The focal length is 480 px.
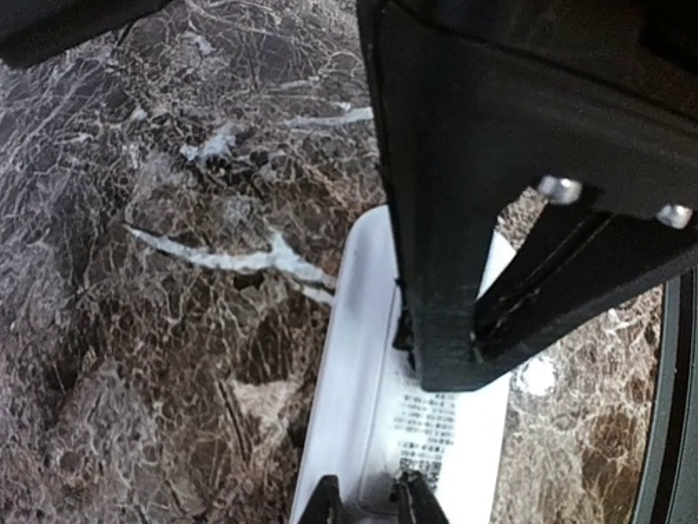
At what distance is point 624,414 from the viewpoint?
13.4 cm

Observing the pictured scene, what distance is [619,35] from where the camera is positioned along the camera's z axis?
0.109 feet

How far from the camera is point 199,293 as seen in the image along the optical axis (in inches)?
5.02

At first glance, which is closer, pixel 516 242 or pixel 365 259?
pixel 365 259

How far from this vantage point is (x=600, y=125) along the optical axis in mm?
39

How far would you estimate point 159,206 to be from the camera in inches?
5.28

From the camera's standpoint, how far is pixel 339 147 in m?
0.151

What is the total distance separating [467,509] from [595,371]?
68 mm

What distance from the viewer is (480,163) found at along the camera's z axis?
0.044 metres

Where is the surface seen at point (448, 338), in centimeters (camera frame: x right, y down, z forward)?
(1.7, 1.3, 8.0)

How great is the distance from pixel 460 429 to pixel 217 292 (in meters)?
0.074

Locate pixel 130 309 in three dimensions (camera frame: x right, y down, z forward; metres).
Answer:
(-0.061, 0.014, 0.123)

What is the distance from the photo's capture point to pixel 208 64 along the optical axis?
0.506 ft

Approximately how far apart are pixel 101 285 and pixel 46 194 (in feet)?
0.125

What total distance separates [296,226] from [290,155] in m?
0.024

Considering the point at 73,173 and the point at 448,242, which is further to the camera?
the point at 73,173

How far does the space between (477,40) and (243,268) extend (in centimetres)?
10.8

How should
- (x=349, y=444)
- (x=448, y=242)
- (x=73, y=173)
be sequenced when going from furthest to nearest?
(x=73, y=173) > (x=349, y=444) > (x=448, y=242)

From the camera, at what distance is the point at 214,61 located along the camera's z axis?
0.155 m

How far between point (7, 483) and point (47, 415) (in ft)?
0.083

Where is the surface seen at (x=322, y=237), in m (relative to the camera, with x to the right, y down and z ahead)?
(-0.008, -0.007, 0.139)

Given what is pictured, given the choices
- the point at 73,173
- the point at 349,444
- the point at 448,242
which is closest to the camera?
the point at 448,242

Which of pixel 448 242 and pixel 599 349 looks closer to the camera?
pixel 448 242
